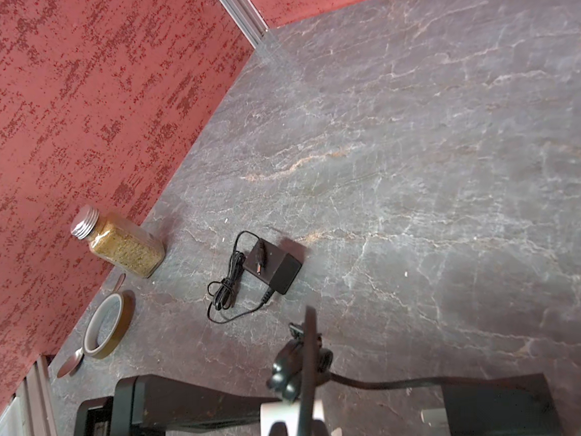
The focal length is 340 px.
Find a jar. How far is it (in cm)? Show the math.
Position in the image: (120, 241)
Opposite edges: (107, 260), (128, 220)
Size in the image = √((128 - 107)² + (260 - 220)²) = 45 px
True size ≈ 5.8 cm
Distance = focal length · true size / size in the image = 340 · 5.8 / 45 = 43.8 cm
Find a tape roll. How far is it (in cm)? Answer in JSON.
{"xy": [113, 313], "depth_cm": 50.0}
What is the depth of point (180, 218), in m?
0.537
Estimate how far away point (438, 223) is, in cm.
27.0
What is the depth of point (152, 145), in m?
0.660
